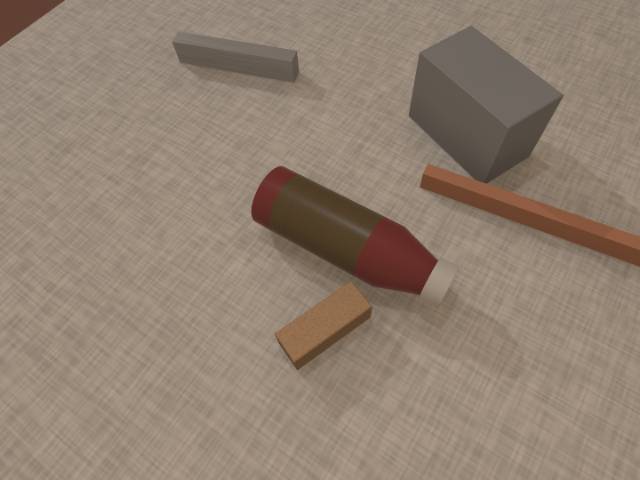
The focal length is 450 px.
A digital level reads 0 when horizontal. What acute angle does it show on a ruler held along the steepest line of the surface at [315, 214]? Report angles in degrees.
About 20 deg.
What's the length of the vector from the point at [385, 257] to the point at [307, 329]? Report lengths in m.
About 0.07 metres.
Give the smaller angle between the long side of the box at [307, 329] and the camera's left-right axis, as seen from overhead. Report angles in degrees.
About 35 deg.
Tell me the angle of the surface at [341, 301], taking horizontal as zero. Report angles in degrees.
About 0 deg.
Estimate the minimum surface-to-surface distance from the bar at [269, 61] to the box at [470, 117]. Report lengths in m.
About 0.11 metres.
